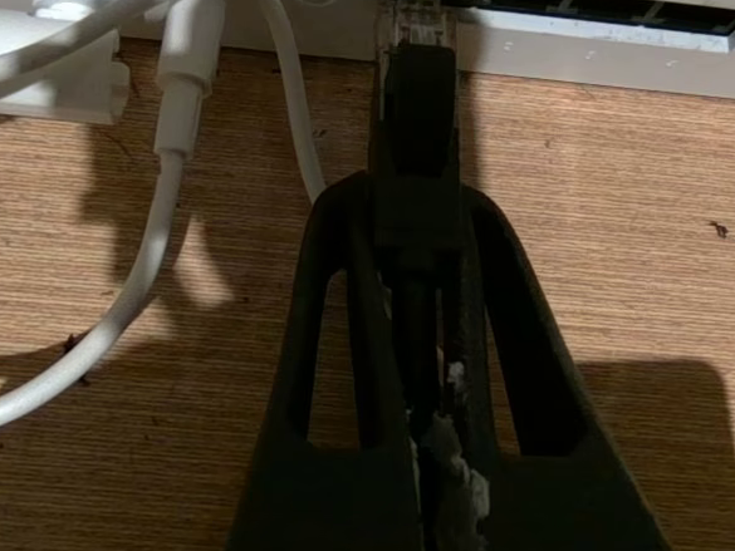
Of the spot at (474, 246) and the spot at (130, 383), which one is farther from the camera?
The spot at (130, 383) is further away.
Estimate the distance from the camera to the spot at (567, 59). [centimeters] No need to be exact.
About 13 cm from the camera.
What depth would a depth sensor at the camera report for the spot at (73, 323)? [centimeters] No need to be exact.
Depth: 12 cm.
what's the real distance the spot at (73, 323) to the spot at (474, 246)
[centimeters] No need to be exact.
Best guess: 6 cm.
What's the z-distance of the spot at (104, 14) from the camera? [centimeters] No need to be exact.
It's roughly 11 cm from the lens.
